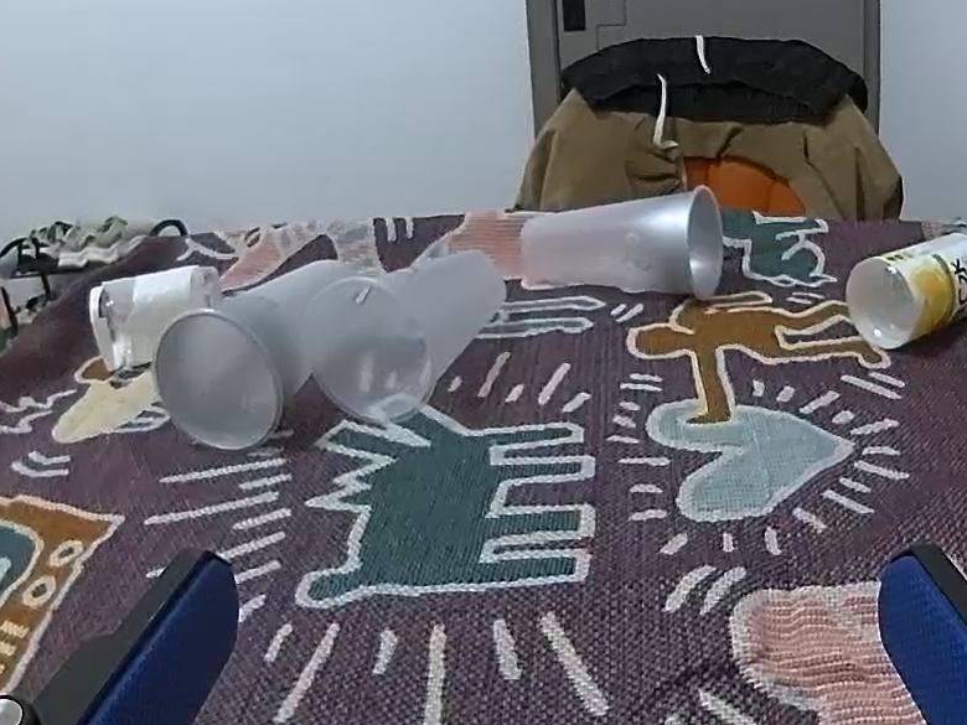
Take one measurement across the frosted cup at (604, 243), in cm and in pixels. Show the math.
Physical span ≈ 16.0 cm
Edge pixels: (521, 243), (723, 243)
Span in pixels = 723 - 521 = 202 px
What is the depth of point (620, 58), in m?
1.186
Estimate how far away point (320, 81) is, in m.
1.802
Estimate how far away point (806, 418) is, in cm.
40.6
